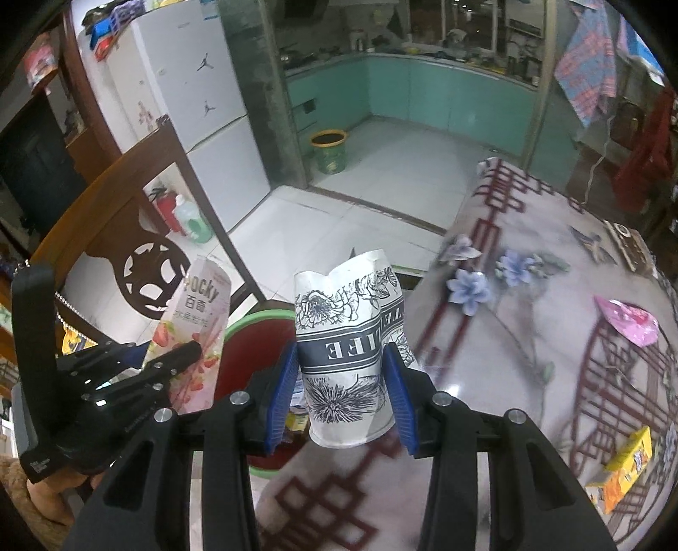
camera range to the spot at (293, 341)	12 cm.
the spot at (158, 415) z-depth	6 cm.
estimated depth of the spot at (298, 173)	162 cm.
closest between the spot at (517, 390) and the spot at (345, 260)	The spot at (517, 390).
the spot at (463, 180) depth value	160 cm.
